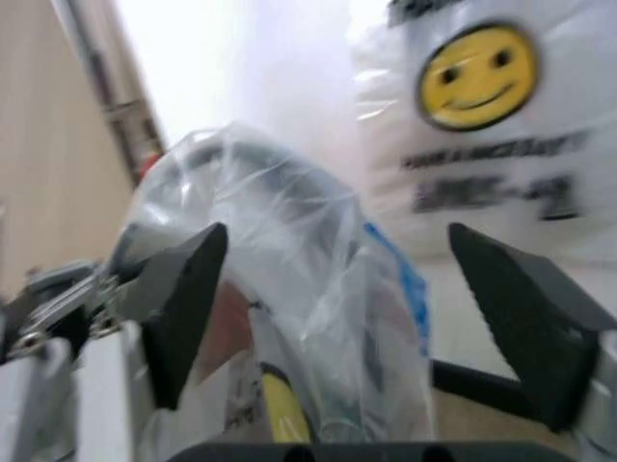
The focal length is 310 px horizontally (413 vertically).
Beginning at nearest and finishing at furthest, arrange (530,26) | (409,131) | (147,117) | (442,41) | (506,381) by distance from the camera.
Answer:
(530,26) → (442,41) → (409,131) → (506,381) → (147,117)

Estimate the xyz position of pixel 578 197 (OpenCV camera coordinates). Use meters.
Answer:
(0.301, -0.028, 0.342)

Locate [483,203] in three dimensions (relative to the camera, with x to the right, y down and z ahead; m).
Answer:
(0.231, -0.028, 0.405)

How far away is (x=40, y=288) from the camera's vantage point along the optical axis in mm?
233

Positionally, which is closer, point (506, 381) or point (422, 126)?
point (422, 126)

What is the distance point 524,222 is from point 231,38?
1.738 feet

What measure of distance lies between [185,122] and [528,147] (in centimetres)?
71.0

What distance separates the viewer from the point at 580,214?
34.7 cm

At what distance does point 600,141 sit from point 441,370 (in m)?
0.357

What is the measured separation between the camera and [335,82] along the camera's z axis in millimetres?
491

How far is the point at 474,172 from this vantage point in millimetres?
398

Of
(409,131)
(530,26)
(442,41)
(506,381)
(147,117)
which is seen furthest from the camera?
(147,117)

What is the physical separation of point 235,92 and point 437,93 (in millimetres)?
402

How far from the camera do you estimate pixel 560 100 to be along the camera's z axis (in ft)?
1.056

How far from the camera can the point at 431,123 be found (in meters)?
0.399

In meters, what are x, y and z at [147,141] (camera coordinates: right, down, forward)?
(-0.495, -0.212, 0.972)

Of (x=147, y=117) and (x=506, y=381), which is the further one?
(x=147, y=117)

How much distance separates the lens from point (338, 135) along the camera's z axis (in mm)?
520

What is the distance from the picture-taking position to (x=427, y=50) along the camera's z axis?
376mm

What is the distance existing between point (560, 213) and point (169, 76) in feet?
2.569

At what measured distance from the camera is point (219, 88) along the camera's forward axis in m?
0.656

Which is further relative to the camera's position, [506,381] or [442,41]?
[506,381]

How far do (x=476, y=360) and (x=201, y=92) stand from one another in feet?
2.210
